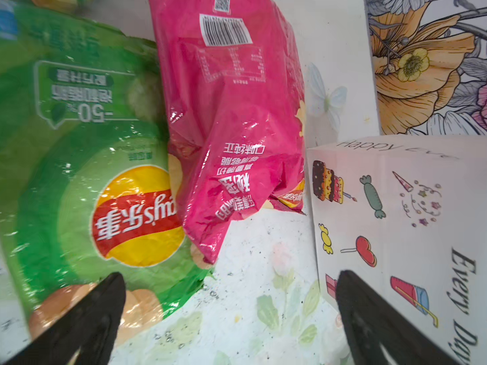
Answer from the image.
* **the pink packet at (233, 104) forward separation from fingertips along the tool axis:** 3.9 inches
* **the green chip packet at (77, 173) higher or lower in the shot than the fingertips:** Higher
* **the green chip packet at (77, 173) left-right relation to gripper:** Left
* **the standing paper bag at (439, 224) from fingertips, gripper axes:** Right: 6.5 inches; down: 1.4 inches; forward: 2.9 inches
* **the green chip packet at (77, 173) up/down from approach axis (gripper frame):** Up: 0.4 inches
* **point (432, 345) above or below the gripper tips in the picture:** Below
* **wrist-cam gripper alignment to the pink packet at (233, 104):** Right: 0.1 inches; up: 1.9 inches
